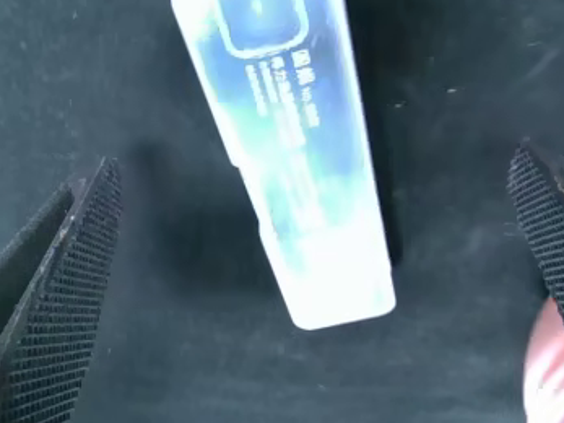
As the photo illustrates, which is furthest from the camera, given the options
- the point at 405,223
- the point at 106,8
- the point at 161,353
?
the point at 161,353

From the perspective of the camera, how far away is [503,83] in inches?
5.39

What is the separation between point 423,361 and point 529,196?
0.12 m

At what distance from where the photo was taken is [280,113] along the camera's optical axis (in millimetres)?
128

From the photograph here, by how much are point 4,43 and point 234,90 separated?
0.06m

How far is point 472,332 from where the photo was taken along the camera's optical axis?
209 millimetres

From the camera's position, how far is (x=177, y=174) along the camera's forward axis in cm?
15.3

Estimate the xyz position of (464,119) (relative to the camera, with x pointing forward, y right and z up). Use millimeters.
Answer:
(143, 50, 25)

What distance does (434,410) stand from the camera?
246 mm

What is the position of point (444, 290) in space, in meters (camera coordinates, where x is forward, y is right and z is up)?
(0.192, 0.059, -0.028)

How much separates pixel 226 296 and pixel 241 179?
53mm

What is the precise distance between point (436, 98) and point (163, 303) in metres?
0.12

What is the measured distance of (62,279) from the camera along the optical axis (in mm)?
90

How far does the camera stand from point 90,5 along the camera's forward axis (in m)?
0.12

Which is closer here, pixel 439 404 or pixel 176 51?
pixel 176 51

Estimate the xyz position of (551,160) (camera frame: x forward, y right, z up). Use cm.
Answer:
(10.8, 5.6, 1.1)

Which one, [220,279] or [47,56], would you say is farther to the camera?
[220,279]

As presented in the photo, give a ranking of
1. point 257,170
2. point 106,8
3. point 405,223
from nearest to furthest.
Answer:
point 106,8, point 257,170, point 405,223

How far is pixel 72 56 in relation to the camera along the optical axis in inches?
5.00

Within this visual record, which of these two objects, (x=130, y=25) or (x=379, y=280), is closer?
(x=130, y=25)

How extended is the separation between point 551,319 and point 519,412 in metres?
0.10

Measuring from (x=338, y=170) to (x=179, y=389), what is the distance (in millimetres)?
135

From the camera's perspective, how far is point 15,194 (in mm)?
154
